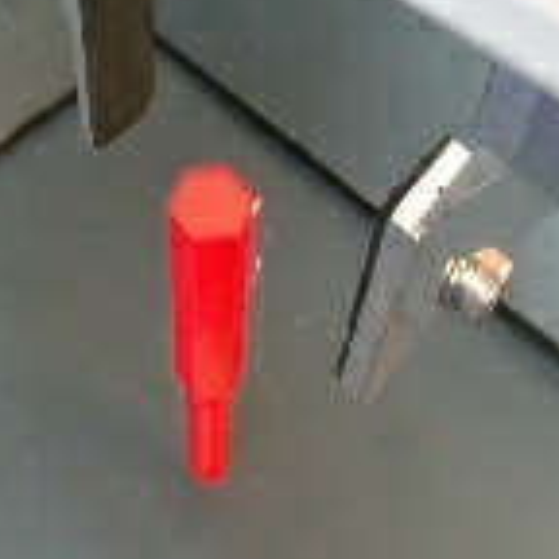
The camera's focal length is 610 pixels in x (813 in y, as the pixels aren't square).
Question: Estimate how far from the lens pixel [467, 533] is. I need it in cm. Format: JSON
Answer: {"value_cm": 23.2}

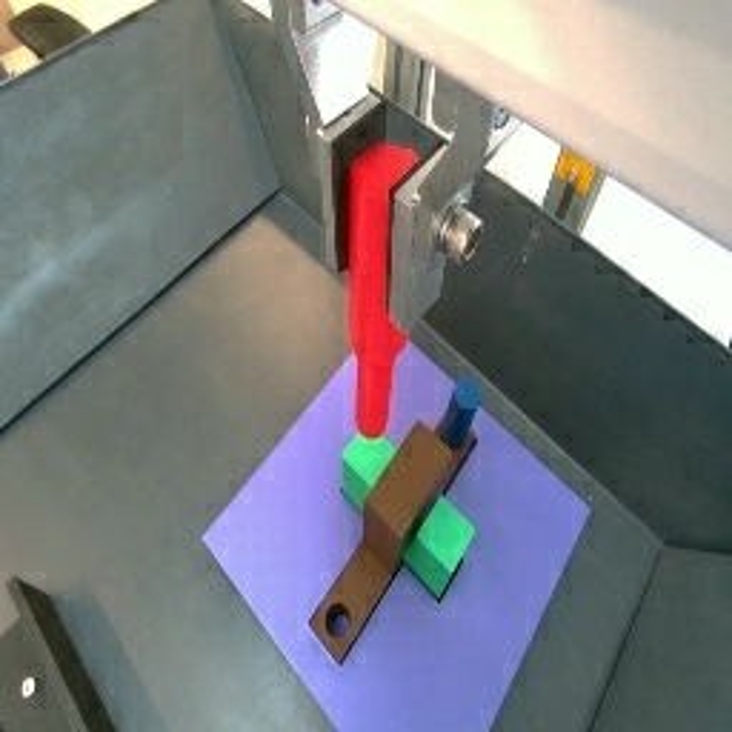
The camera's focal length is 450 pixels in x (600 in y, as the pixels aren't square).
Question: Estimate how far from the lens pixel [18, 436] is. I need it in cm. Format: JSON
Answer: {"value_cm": 45.1}

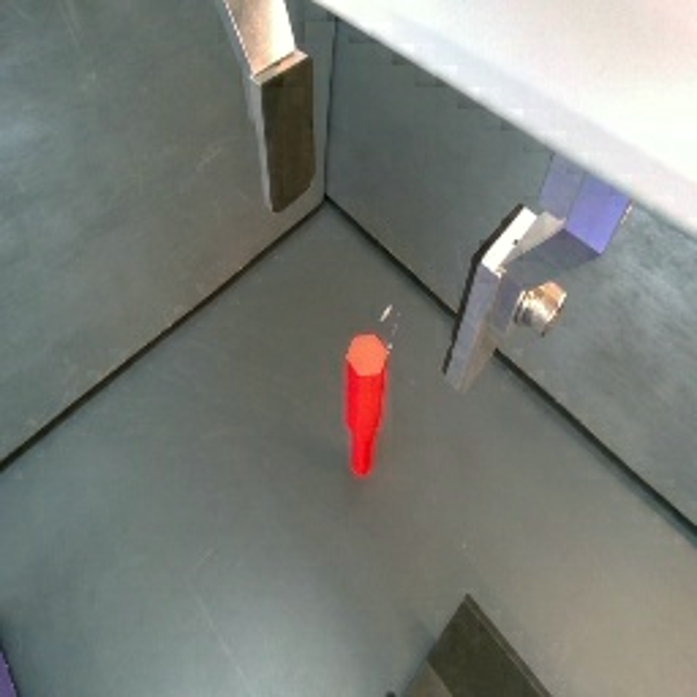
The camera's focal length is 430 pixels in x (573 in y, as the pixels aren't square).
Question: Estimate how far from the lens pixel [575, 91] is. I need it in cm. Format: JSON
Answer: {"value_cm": 6.4}

